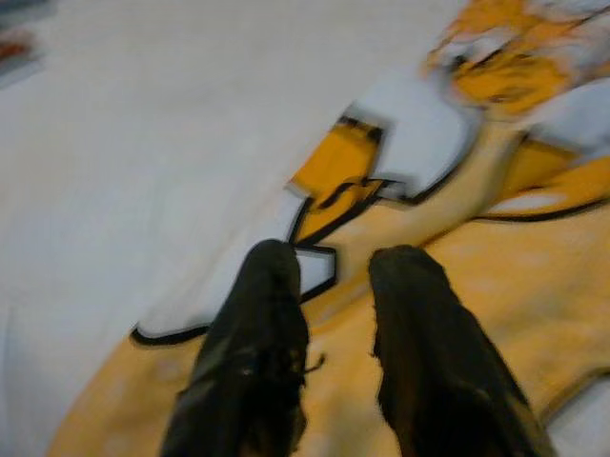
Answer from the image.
**Question:** Is the spot at (189, 207) nearer the camera than the spot at (565, 245), or is it the reverse? Tell me briefly.
**Answer:** The spot at (565, 245), it seems.

**Question:** Distance of the spot at (146, 344) from the lens in m? Tell me briefly.
**Answer:** I'd say 0.191 m.

**Question:** Who's farther from the camera here, the spot at (554, 385) or the spot at (502, 129)? Tell me briefly.
**Answer:** Looks like the spot at (502, 129).

**Question:** Let me know the depth of the spot at (595, 431). (in m) Tell me briefly.
**Answer:** That's 0.147 m.

